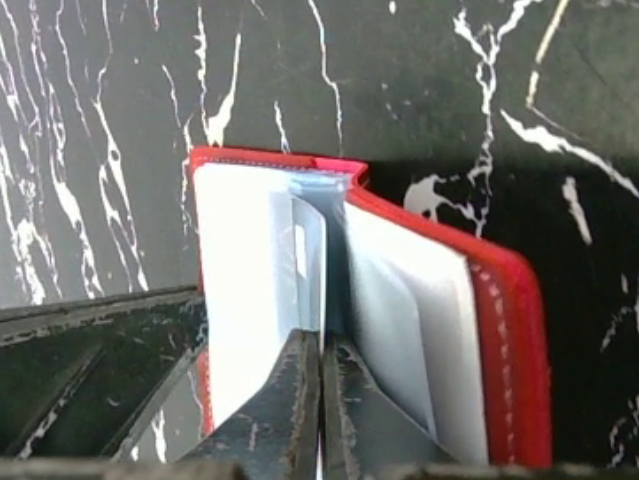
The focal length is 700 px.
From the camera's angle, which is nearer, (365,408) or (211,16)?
(365,408)

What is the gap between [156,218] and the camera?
0.24m

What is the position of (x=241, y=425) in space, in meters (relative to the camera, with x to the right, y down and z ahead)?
(-0.010, 0.025, 0.093)

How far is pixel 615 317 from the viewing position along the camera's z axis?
11.5cm

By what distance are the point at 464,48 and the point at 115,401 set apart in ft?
0.45

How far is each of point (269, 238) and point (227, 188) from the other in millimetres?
20

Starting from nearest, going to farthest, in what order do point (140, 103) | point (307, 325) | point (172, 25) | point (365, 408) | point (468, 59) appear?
point (365, 408), point (468, 59), point (307, 325), point (172, 25), point (140, 103)

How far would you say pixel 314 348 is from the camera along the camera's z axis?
131 mm

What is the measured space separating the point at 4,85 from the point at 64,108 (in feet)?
0.25

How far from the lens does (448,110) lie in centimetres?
13.3

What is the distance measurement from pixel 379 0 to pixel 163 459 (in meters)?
0.22

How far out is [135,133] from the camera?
24.2 centimetres

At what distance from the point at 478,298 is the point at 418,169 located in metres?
0.03

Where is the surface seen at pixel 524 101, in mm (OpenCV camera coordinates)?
(35, -24, 120)

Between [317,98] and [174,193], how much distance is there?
0.274 ft

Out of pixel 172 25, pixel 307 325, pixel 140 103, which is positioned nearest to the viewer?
pixel 307 325

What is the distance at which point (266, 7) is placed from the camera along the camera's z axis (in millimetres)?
170

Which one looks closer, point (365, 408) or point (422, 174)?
point (365, 408)

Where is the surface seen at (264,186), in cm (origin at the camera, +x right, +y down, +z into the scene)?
(-1.4, -1.4, 18.0)

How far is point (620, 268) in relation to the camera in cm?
11.2

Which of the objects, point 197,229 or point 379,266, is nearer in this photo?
point 379,266

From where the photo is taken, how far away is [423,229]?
132 millimetres

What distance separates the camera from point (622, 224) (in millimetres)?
110
